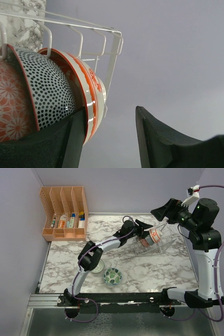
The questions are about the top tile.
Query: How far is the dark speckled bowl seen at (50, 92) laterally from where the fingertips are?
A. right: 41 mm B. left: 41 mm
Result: B. left: 41 mm
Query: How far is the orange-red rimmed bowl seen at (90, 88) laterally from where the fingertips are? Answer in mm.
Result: left: 18 mm
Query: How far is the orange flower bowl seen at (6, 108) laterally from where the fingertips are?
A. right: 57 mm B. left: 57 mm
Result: B. left: 57 mm
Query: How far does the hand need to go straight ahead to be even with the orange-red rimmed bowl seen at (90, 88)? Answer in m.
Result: 0.006 m
